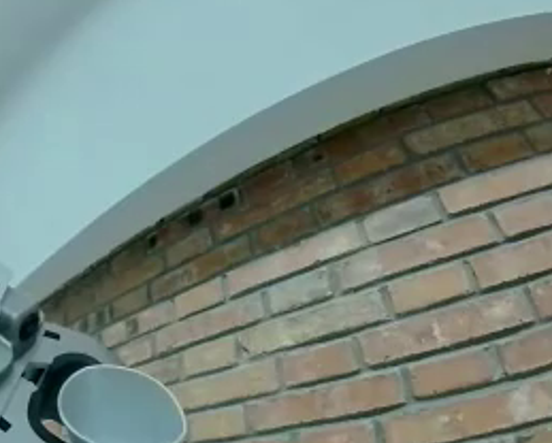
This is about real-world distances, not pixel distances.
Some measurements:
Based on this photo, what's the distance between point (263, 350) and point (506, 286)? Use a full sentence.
Taking depth into account, point (263, 350) and point (506, 286) are 14.3 inches apart.
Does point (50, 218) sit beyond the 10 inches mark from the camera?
yes
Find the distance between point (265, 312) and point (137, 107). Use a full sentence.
The 3D distance between point (265, 312) and point (137, 107) comes to 20.5 inches.
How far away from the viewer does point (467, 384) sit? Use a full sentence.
The picture puts point (467, 384) at a depth of 14.1 inches.
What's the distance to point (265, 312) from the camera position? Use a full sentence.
Point (265, 312) is at a depth of 20.1 inches.
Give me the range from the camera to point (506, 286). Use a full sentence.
The distance from the camera to point (506, 286) comes out to 15.9 inches.
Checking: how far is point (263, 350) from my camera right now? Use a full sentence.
The camera sees point (263, 350) at a depth of 18.8 inches.
